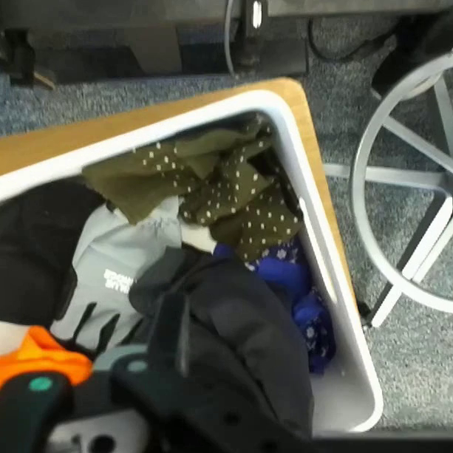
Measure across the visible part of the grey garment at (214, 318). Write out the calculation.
Real size ≈ 18.8 cm
Edges: (150, 267), (312, 396)
Size in pixels = √((312 − 150)² + (396 − 267)²) = 207 px
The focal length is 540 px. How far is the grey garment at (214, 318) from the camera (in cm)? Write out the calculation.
Distance = focal length × real size ÷ size in pixels = 540 × 18.8 ÷ 207 = 49.0 cm
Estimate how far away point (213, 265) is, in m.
0.501
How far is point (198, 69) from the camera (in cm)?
117.8
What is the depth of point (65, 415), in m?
0.104
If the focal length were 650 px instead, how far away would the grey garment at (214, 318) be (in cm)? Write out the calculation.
Distance = focal length × real size ÷ size in pixels = 650 × 18.8 ÷ 207 = 59.0 cm
